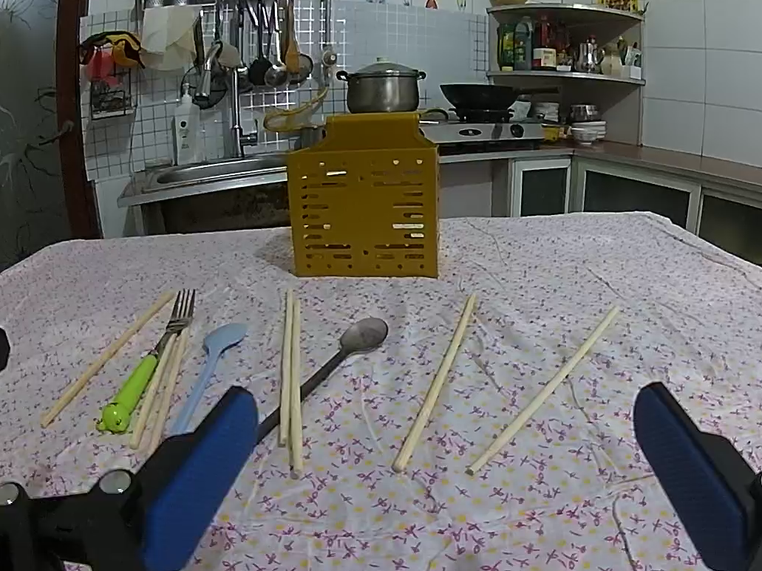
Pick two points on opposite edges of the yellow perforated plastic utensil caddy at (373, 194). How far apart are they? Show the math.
Actual size ≈ 15.0 cm
Endpoints: (289, 194), (437, 194)
Size in the image = 437 - 289 = 148 px
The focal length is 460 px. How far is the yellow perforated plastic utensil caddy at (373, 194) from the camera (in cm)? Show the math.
Depth = focal length · actual size / size in the image = 460 · 15.0 / 148 = 46.6 cm
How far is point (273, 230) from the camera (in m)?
0.613
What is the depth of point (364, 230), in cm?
44.7
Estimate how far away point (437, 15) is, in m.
1.819
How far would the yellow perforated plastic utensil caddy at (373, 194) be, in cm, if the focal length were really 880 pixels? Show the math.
Depth = focal length · actual size / size in the image = 880 · 15.0 / 148 = 89.2 cm
